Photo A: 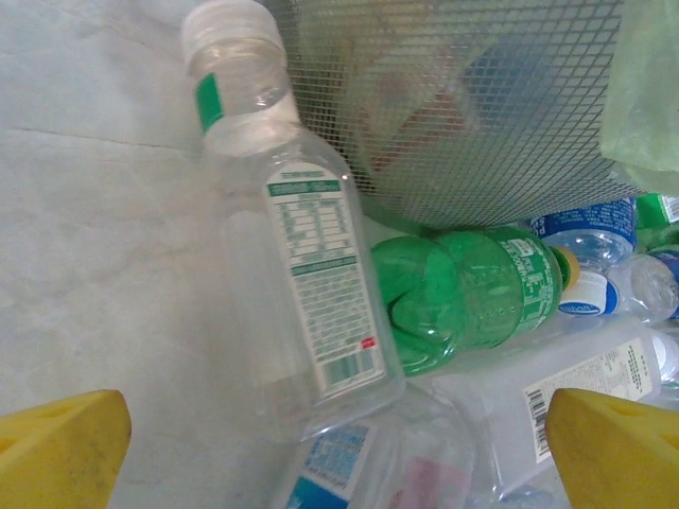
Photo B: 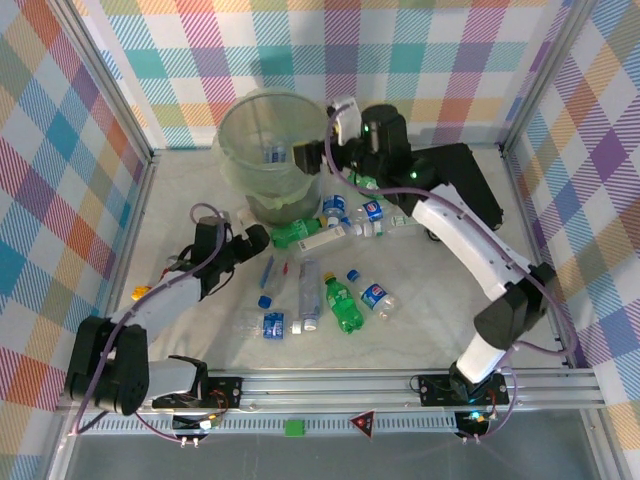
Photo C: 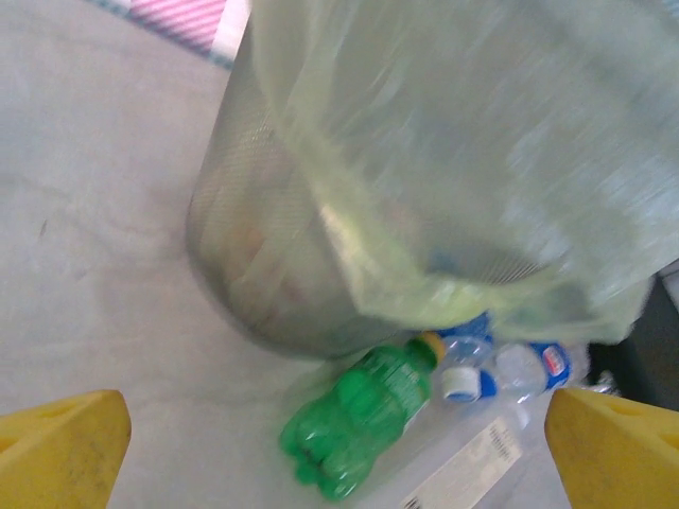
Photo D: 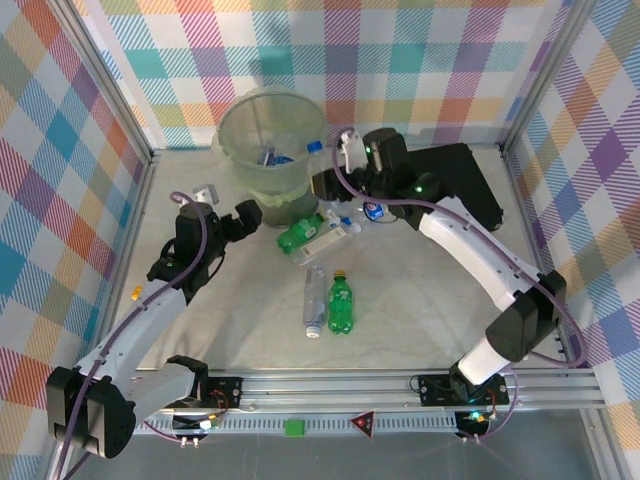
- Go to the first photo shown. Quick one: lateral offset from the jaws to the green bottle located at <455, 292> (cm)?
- The lateral shift required before the jaws line up with the green bottle located at <455, 292> is 5.3 cm to the right.
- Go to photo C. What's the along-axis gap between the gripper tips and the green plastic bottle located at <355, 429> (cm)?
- Counting only the direction the gripper points, the green plastic bottle located at <355, 429> is ahead of the jaw tips by 12.4 cm.
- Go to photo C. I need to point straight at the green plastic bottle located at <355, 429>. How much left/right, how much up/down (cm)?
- Along its own axes, the gripper should go toward the green plastic bottle located at <355, 429> by 1.4 cm to the right and 14.7 cm down.
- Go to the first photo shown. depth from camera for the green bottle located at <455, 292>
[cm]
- The green bottle located at <455, 292> appears at a camera distance of 18.2 cm.
